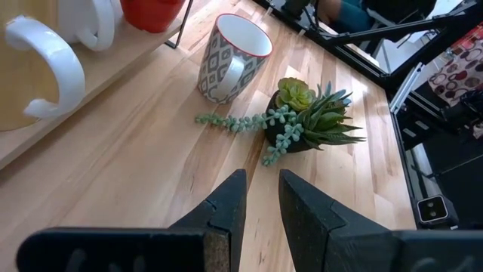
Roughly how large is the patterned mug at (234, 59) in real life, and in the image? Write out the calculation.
Real size ≈ 12.4 cm
Opposite edges: (219, 103), (248, 19)
Apparent size = √((248 − 219)² + (103 − 19)²) = 89 px
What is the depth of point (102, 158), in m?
0.25
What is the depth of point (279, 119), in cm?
32.8
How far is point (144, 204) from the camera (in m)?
0.25
